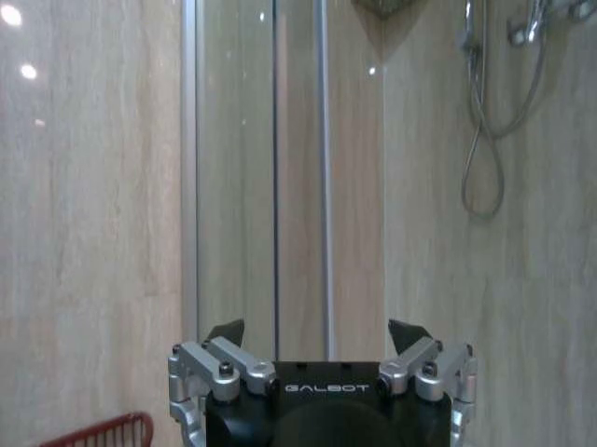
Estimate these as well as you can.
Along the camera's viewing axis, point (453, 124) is 110.1 centimeters out.
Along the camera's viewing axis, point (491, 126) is 100.5 centimeters out.
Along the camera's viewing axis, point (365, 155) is 125.1 centimeters out.
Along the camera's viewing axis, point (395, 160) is 128.0 centimeters out.
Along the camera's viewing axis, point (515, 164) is 95.4 centimeters out.
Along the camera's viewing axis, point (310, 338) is 106.6 centimeters out.
